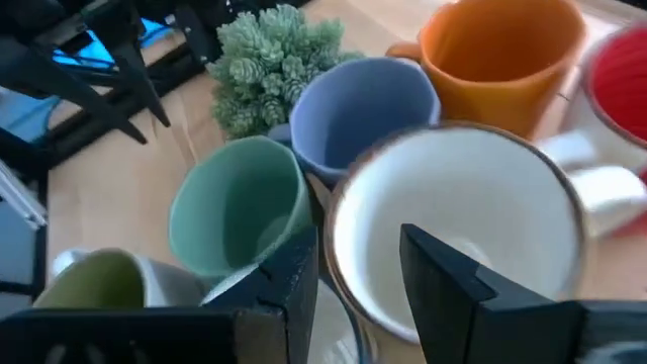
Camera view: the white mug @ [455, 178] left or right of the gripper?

Right.

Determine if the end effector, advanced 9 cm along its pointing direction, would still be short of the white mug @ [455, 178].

No.

